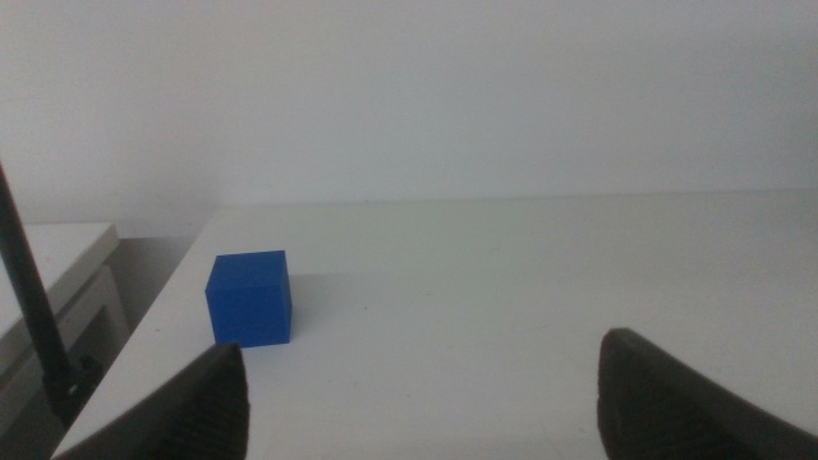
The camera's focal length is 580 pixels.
Operator: What distance is the thin dark rod seen at (23, 275) from the camera at?
(A) 41.2 centimeters (B) 71.4 centimeters (C) 123.8 centimeters
Robot: A
Operator: Fingertips: closer than 46 centimeters to the blue cube seen at (248, 285)?
(A) Yes (B) No
Robot: A
